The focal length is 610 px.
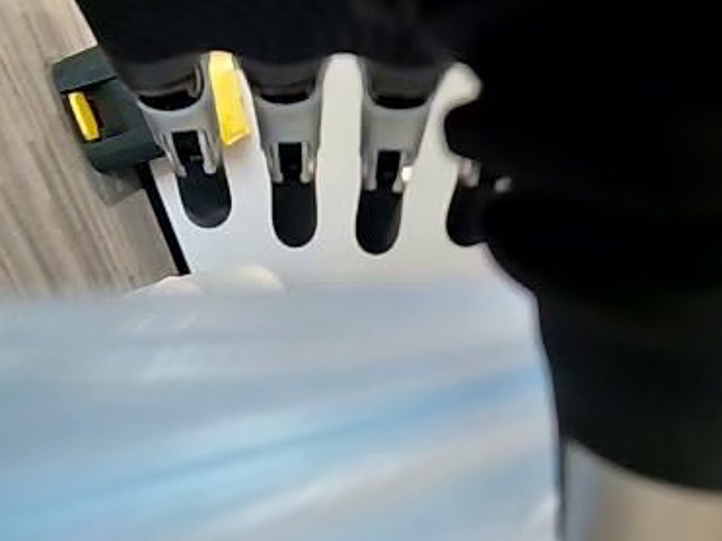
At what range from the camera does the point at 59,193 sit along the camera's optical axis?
4.379 feet

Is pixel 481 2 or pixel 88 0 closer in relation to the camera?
pixel 481 2

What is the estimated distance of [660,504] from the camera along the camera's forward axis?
64 mm

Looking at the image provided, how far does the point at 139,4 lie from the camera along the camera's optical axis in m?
0.084

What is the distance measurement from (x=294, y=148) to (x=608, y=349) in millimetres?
126

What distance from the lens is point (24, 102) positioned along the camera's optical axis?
4.332ft

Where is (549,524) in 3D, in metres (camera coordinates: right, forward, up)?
(0.066, 0.202, -0.089)

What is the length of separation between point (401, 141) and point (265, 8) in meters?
0.074

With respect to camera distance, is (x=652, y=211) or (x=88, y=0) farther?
(x=88, y=0)

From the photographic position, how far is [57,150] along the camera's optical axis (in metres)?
1.390

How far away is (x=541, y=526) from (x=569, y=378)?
0.536ft

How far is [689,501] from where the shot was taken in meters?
0.062

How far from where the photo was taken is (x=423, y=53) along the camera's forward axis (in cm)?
8.6

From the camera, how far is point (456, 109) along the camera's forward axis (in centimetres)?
6.9

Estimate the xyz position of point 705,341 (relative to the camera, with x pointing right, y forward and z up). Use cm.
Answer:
(3.1, 5.3, -0.6)

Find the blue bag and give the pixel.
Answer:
(121, 471)

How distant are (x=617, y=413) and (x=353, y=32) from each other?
0.191 feet
